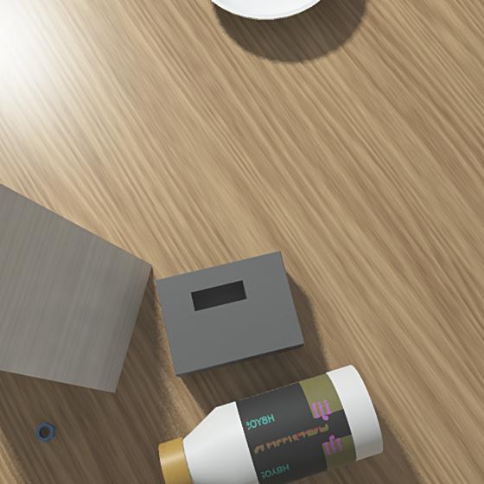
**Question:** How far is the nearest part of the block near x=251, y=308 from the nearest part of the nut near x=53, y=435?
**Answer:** 3.1 in

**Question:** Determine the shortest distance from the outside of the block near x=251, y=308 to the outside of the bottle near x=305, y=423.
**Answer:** 0.7 in

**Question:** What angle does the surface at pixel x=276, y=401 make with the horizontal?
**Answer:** 49 degrees

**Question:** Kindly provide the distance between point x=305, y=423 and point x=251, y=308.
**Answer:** 2.8 in

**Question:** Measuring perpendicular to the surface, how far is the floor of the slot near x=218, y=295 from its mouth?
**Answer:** 0.6 in

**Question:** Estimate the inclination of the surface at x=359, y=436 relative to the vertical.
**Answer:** 63 degrees

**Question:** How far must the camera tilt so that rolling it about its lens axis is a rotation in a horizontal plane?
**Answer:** 14 degrees

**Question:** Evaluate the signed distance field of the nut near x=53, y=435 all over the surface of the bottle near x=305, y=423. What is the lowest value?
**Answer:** 2.6 in

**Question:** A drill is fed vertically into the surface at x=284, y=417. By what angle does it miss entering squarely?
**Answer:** 23 degrees

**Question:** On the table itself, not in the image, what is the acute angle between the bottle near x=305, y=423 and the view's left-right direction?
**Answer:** 17 degrees

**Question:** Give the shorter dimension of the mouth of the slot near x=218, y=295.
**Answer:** 0.4 in

